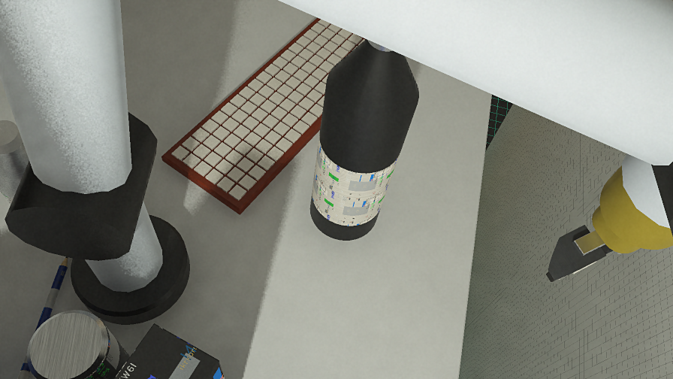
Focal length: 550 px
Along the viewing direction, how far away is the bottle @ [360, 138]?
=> 51.1cm or so.
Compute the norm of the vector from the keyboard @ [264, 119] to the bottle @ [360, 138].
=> Roughly 28.0cm.
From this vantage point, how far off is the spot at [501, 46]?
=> Roughly 23.5cm from the viewpoint.
